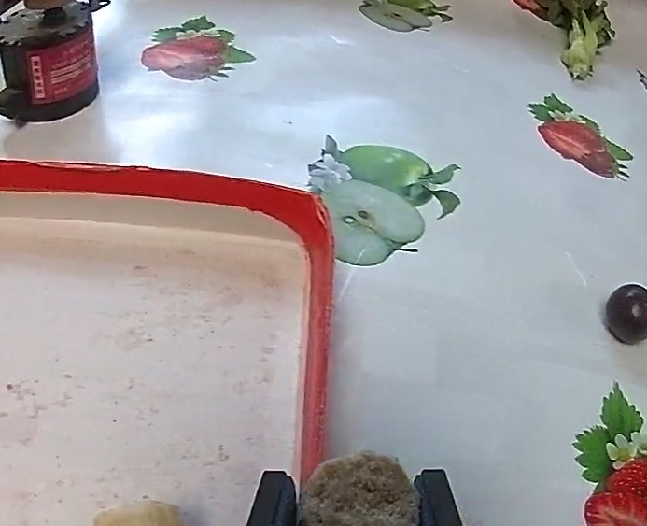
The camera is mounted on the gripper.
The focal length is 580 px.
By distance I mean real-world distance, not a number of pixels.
I'm wondering how far the spot at <577, 41> is from the spot at <195, 222>.
Answer: 0.372m
Give the depth of the spot at <480, 406> relative to the camera.
Answer: 0.219m
So how far is the spot at <39, 8> from the spot at <454, 103>?
Answer: 0.261m
Quick one: depth of the spot at <195, 222>?
Answer: 0.252m
Distance of the spot at <577, 41> from the lens?
Answer: 0.436m
The spot at <402, 238> is it farther from camera than the spot at <454, 103>?
Answer: no
